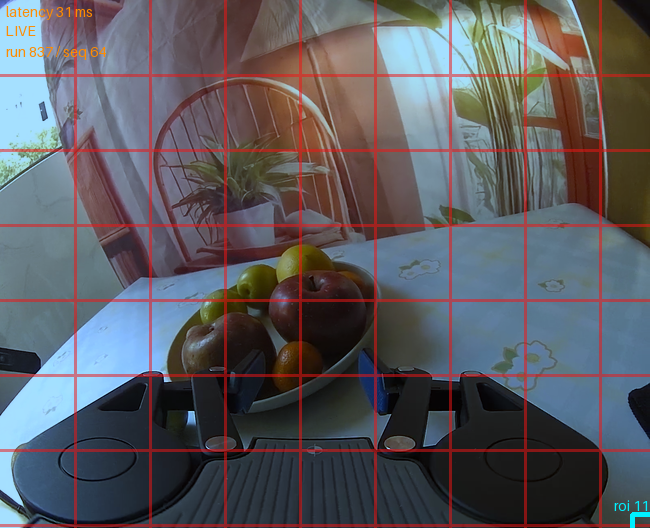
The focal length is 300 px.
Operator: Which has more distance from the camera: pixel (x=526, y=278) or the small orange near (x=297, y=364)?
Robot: pixel (x=526, y=278)
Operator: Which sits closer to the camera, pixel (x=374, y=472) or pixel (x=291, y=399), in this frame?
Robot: pixel (x=374, y=472)
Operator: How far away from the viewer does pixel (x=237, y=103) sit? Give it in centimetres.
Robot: 45 cm
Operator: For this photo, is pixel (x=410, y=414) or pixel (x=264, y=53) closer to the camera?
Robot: pixel (x=410, y=414)
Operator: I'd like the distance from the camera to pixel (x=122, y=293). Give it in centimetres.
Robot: 58 cm
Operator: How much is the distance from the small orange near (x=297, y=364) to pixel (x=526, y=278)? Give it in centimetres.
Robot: 21 cm
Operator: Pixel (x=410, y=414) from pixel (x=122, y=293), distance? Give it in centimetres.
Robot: 68 cm
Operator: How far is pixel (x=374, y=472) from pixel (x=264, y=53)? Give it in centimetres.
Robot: 54 cm
